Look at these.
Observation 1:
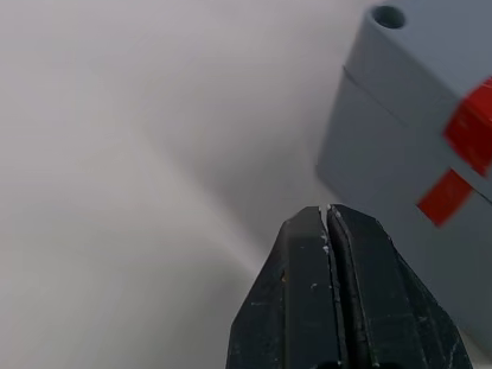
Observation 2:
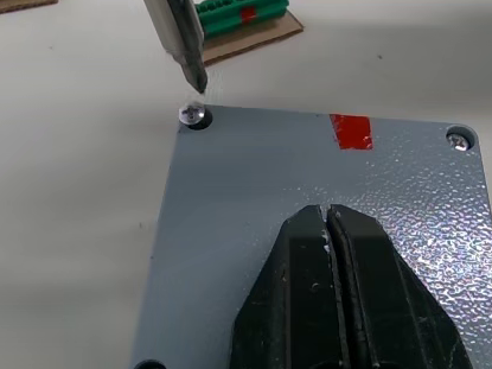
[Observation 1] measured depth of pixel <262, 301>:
6.6cm
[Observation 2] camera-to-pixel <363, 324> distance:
6.3cm
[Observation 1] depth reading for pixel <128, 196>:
13.8cm
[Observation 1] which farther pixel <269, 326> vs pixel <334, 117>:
pixel <334, 117>
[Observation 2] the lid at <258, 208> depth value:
10.4cm
